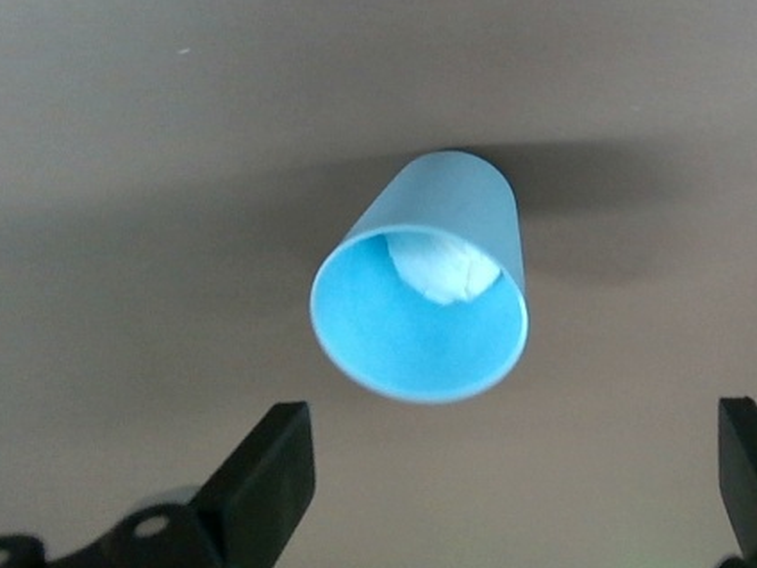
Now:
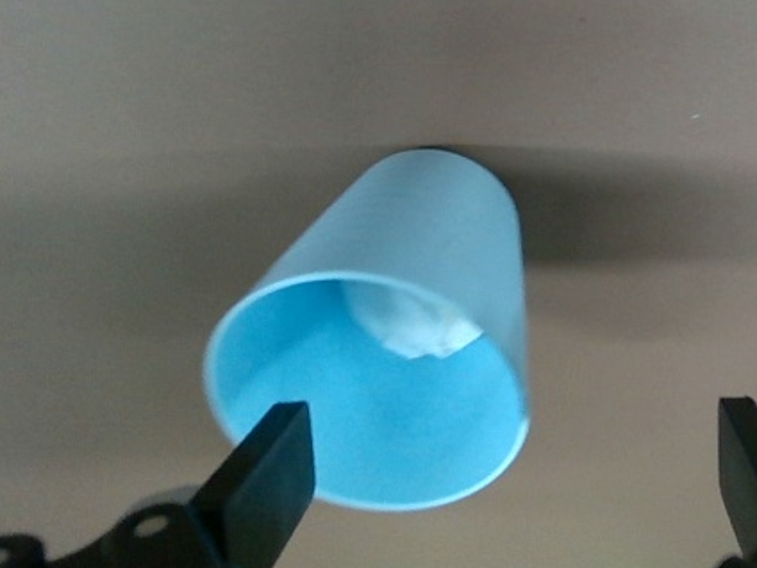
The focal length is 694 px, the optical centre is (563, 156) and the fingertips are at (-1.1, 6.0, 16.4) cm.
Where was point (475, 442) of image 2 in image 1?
[493, 353]
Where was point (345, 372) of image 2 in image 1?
[399, 315]
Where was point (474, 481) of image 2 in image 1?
[494, 376]
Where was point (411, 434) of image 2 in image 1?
[448, 353]
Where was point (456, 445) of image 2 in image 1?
[479, 357]
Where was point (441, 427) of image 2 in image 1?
[469, 347]
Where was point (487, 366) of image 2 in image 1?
[498, 302]
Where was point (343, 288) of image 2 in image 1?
[392, 258]
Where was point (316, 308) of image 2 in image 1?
[374, 271]
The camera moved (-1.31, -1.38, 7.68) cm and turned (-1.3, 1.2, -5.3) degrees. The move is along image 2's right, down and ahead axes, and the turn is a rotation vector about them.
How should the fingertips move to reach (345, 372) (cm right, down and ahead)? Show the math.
In image 1: (399, 315)
Lens distortion: small
Corrected for the turn = (399, 315) rotated by (1.3, -1.2, 5.3) degrees = (371, 283)
Disparity in y = 283 - 372 = -89 px
Pixels from centre = 283 - 156 = 127 px
Depth = (focal length · move down - pixels from centre · move ahead) / disparity = (694 · (-1.38) - 127 · 7.68) / (-89) = (-957.72 - 975.36) / (-89) = -1933.08 / (-89) = 21.7 cm
Right of the camera = (x - centre x) · depth / focal length = (345 - 563) · 21.7 / 694 = -6.8 cm
Down from the camera = (y - centre y) · depth / focal length = (372 - 156) · 21.7 / 694 = 6.8 cm
Offset = (right, down, depth) - fingertips = (-6.8, 6.8, 21.7) - (-1.1, 6.0, 16.4) = (-5.7, 0.8, 5.3) cm
Would closing now pinch that exact spot? no
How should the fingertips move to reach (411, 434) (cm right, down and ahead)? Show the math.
In image 1: (448, 353)
Lens distortion: small
Corrected for the turn = (448, 353) rotated by (1.3, -1.2, 5.3) degrees = (417, 325)
Disparity in y = 325 - 434 = -109 px
Pixels from centre = 325 - 156 = 169 px
Depth = (focal length · move down - pixels from centre · move ahead) / disparity = (694 · (-1.38) - 169 · 7.68) / (-109) = (-957.72 - 1297.92) / (-109) = -2255.64 / (-109) = 20.7 cm
Right of the camera = (x - centre x) · depth / focal length = (411 - 563) · 20.7 / 694 = -4.5 cm
Down from the camera = (y - centre y) · depth / focal length = (434 - 156) · 20.7 / 694 = 8.3 cm
Offset = (right, down, depth) - fingertips = (-4.5, 8.3, 20.7) - (-1.1, 6.0, 16.4) = (-3.4, 2.3, 4.3) cm
Would closing now pinch that exact spot? no
